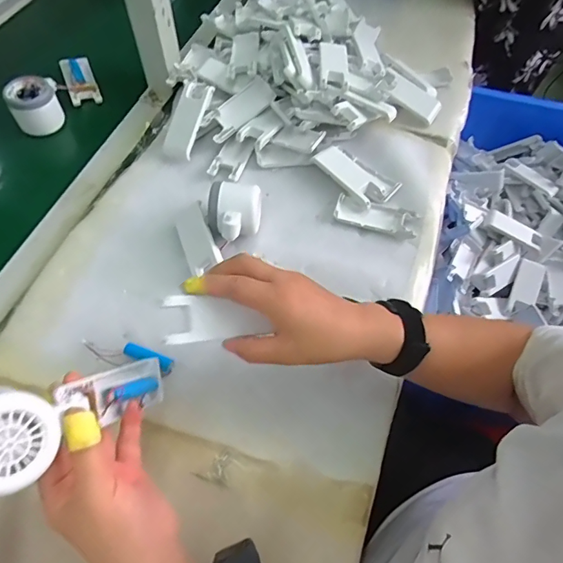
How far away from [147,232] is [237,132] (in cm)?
17.9

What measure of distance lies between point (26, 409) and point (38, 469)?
0.124 feet

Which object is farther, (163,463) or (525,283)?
(525,283)

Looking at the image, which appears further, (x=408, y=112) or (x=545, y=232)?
(x=545, y=232)

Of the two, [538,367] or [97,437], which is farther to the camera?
[538,367]

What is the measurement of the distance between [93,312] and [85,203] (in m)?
0.157

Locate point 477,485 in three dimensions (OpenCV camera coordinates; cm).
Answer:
(13.6, 14.2, 30.0)

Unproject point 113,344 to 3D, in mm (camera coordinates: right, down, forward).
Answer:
(-171, 65, 467)

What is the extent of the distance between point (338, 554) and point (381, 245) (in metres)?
0.331

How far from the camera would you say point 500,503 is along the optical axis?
0.268 m

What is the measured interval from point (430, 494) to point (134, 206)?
482mm

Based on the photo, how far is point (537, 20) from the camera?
748 mm

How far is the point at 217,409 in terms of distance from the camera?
431 millimetres

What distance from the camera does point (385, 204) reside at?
22.12 inches

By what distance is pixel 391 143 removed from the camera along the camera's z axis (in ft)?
2.026

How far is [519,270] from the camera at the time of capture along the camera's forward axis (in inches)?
27.64

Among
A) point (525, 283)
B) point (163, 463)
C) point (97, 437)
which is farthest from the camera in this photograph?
point (525, 283)

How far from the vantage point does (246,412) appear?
43.0cm

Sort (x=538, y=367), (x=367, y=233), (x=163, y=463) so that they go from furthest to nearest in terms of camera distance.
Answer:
(x=367, y=233)
(x=163, y=463)
(x=538, y=367)

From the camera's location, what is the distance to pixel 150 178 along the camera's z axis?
0.576 metres

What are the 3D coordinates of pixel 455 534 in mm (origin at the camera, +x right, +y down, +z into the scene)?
(114, 166, 283)

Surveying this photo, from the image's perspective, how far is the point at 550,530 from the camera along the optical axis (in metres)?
0.231

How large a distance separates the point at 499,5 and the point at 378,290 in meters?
0.603
